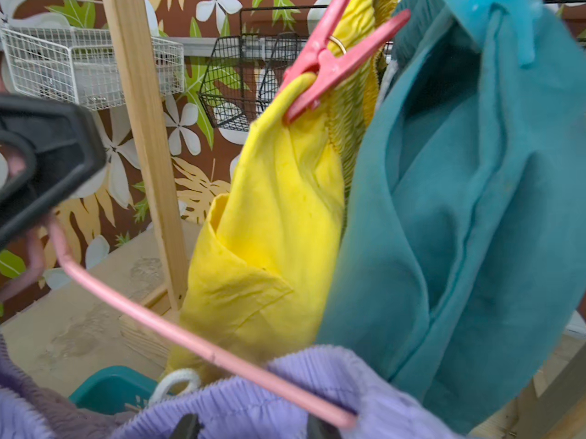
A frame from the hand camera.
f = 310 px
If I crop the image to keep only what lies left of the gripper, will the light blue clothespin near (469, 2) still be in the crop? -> No.
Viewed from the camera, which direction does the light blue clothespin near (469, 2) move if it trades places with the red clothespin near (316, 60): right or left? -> Left.
